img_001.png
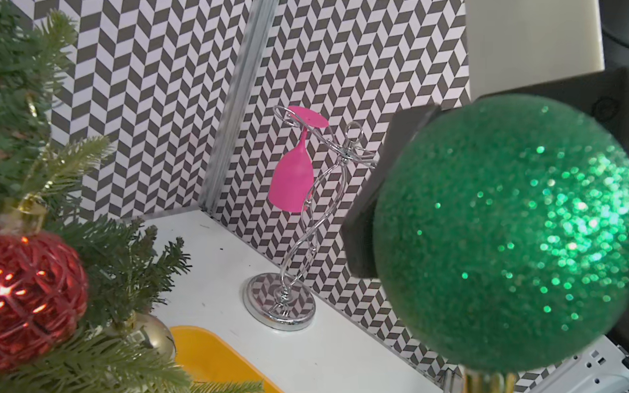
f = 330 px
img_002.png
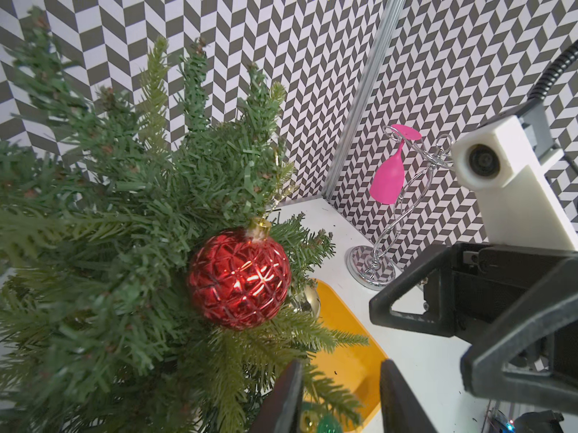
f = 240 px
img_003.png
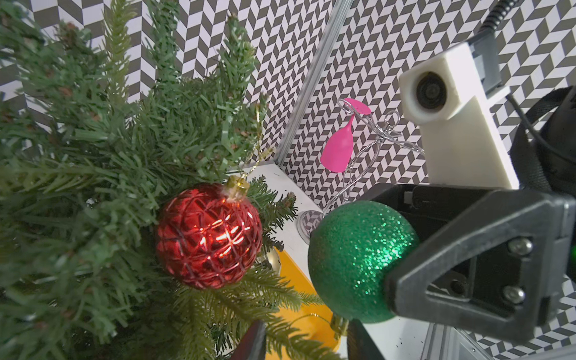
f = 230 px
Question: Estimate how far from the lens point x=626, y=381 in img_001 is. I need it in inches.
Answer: 11.7 inches.

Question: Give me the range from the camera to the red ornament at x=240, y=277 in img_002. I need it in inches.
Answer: 4.9 inches.

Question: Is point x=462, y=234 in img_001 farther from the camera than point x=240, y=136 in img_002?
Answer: No.

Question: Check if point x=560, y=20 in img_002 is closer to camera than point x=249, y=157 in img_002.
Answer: No.

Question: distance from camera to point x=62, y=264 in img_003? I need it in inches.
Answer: 2.5 inches.

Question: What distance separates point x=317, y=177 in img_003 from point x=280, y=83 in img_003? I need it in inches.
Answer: 12.4 inches.

